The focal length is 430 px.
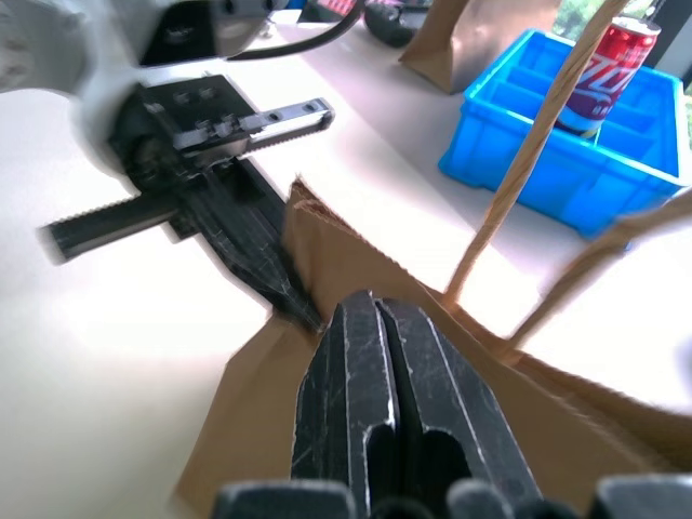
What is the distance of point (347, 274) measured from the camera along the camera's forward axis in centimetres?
12.1

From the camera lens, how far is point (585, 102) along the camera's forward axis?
408 millimetres

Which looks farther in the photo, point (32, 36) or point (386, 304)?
point (32, 36)

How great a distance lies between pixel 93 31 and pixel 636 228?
0.557 ft

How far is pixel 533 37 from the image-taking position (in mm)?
522

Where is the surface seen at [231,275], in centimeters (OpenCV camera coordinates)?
(-3.8, 0.6, 14.9)

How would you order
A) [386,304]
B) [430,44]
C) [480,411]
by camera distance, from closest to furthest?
[480,411], [386,304], [430,44]

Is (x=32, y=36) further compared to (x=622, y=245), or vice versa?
(x=32, y=36)

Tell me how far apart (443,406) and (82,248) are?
0.13 m

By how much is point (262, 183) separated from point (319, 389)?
11.6 cm

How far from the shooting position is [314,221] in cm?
13.8

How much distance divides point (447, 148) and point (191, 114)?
34.7 cm

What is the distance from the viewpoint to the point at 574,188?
38.6 cm

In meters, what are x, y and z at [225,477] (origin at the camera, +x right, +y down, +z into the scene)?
(-0.044, 0.084, 0.162)

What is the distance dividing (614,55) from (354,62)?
11.88 inches

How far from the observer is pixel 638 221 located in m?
0.09

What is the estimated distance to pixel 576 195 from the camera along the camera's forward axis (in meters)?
0.39

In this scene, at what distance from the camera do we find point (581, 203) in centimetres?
39.0

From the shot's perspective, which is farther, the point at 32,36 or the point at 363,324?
the point at 32,36

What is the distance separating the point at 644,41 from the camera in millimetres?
369

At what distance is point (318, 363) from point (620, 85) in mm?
458

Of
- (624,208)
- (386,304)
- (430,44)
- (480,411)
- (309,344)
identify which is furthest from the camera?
(430,44)

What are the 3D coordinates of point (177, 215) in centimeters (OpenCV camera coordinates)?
(-6.0, -1.6, 15.7)
